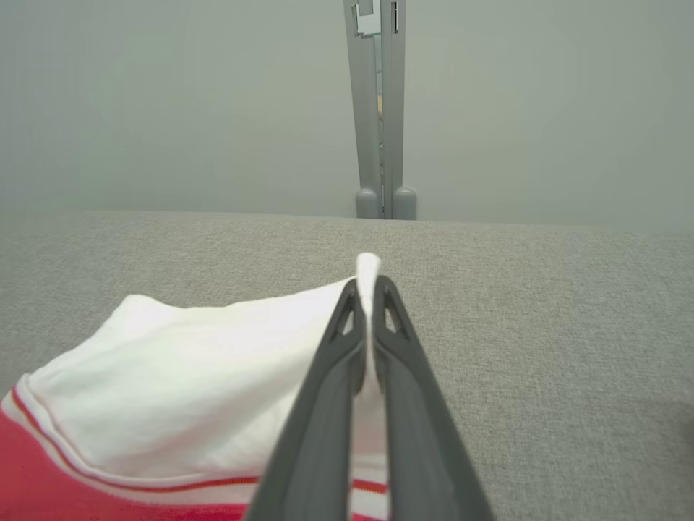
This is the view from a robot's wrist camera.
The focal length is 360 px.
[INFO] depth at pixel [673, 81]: 435 mm
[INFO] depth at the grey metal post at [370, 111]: 540 mm
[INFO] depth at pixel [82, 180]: 725 mm
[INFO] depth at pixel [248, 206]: 688 mm
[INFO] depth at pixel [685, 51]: 411 mm
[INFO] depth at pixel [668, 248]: 280 mm
